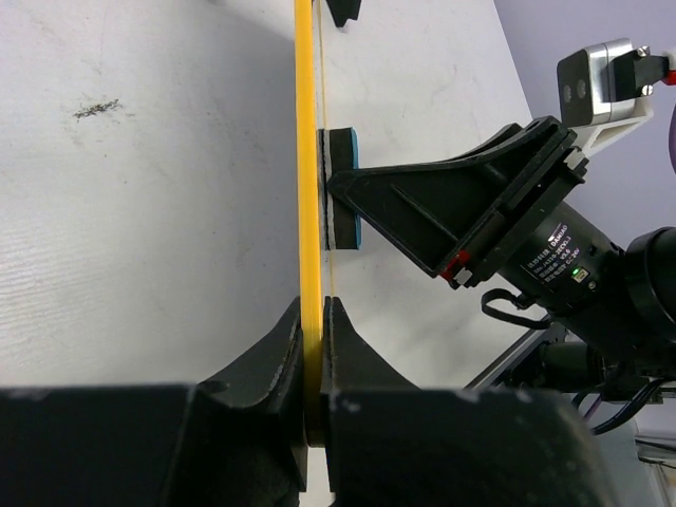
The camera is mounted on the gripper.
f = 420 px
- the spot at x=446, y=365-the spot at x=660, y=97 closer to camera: spot at x=446, y=365
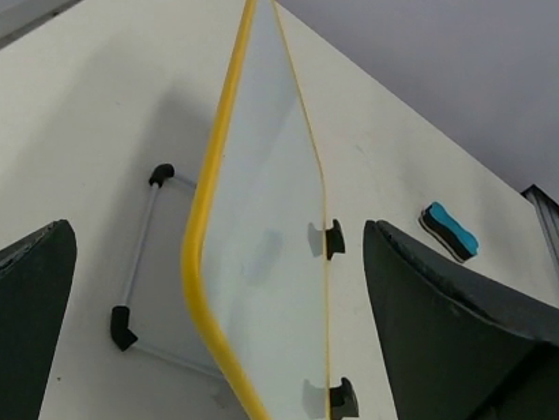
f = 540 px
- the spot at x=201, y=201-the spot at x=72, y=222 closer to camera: spot at x=201, y=201
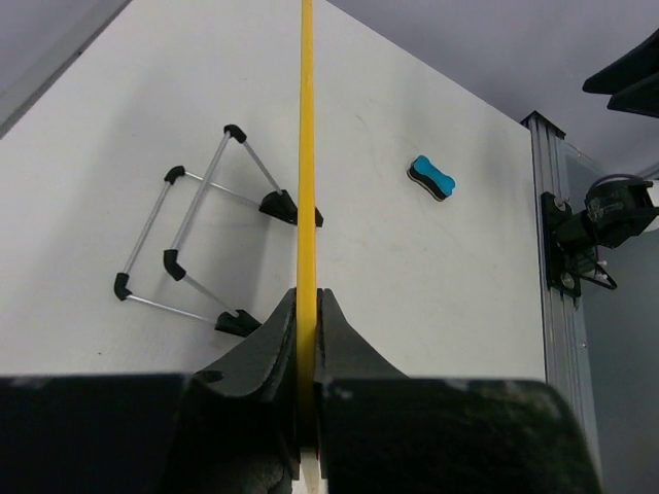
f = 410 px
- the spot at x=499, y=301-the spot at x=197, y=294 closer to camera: spot at x=197, y=294
